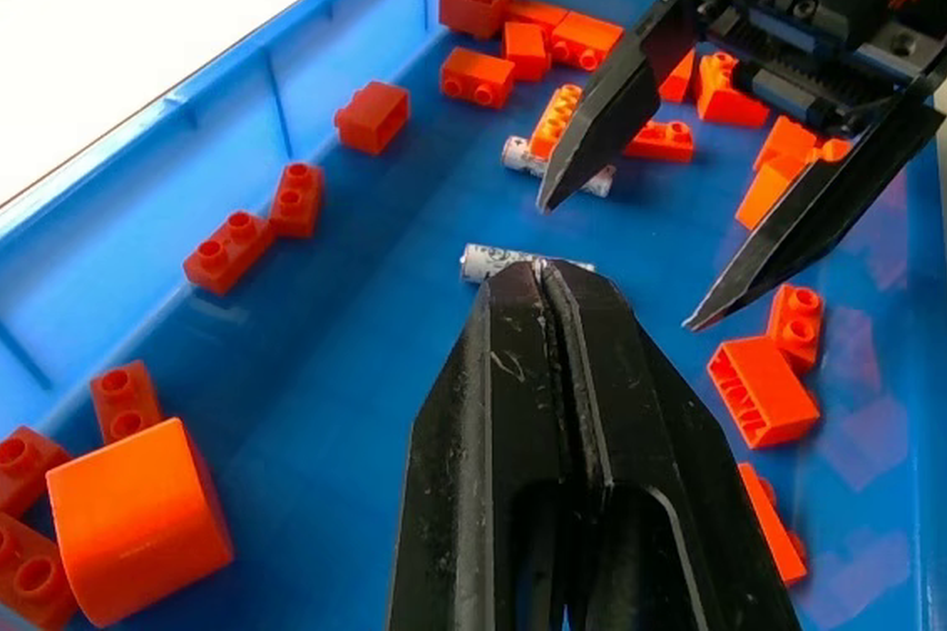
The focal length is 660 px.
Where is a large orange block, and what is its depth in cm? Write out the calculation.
Location: (139, 499)
Edge pixels: (102, 447), (166, 594)
Apparent size = √((166 − 102)² + (594 − 447)²) = 160 px
Physical size ≈ 4.0 cm
Depth = focal length × physical size ÷ apparent size = 660 × 4.0 ÷ 160 = 16.5 cm
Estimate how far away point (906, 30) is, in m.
0.155
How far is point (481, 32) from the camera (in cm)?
35.7
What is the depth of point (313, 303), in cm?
23.6
